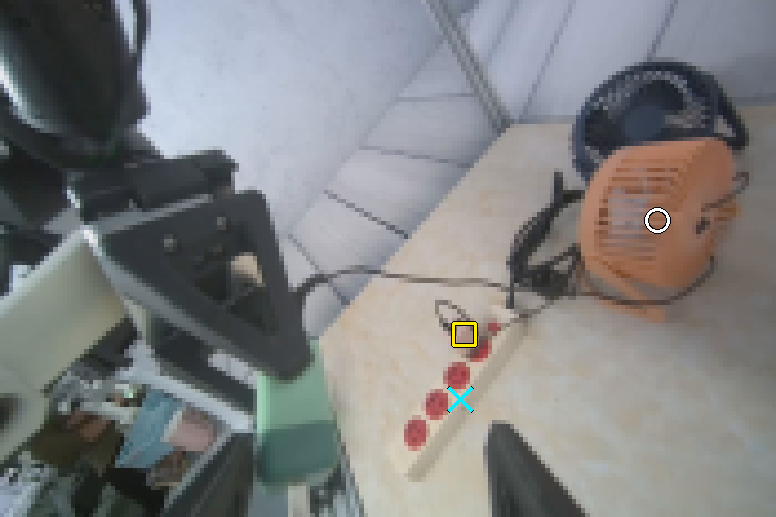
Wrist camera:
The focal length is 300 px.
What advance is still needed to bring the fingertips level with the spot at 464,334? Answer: 9.6 inches
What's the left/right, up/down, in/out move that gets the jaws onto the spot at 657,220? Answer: right: 10.1 inches; up: 0.4 inches; forward: 7.4 inches
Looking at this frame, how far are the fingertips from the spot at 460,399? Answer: 13.1 inches
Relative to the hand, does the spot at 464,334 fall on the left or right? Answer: right
